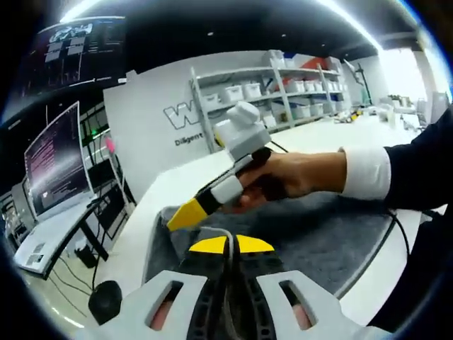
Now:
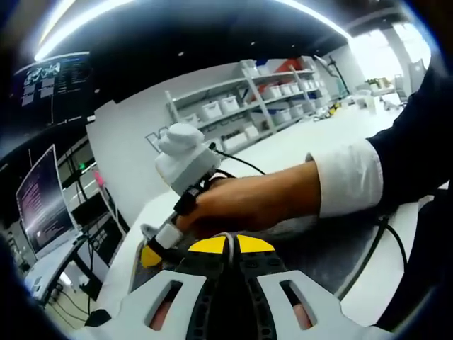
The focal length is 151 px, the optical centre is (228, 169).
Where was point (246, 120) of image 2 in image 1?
[266, 109]
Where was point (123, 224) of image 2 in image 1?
[128, 193]
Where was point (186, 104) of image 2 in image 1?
[209, 83]
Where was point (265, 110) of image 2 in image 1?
[286, 102]
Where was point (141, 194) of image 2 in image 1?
[151, 165]
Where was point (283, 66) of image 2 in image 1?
[310, 63]
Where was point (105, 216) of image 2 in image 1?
[111, 183]
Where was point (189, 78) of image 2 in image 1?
[215, 58]
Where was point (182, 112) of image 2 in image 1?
[204, 91]
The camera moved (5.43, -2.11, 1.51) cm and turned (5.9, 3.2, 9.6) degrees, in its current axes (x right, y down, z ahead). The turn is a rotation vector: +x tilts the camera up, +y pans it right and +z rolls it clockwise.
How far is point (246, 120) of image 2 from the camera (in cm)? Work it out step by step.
Match in image 1: (266, 109)
Lens distortion: small
Without the rotation = (266, 109) rotated by (-5.9, -3.2, -9.6) degrees = (247, 122)
Disparity in y = 122 - 120 = 2 px, too small to triangulate
Estimated depth ≈ 321.8 cm
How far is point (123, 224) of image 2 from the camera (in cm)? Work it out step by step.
Match in image 1: (128, 193)
Lens distortion: too large to triangulate
Estimated depth ≈ 210.1 cm
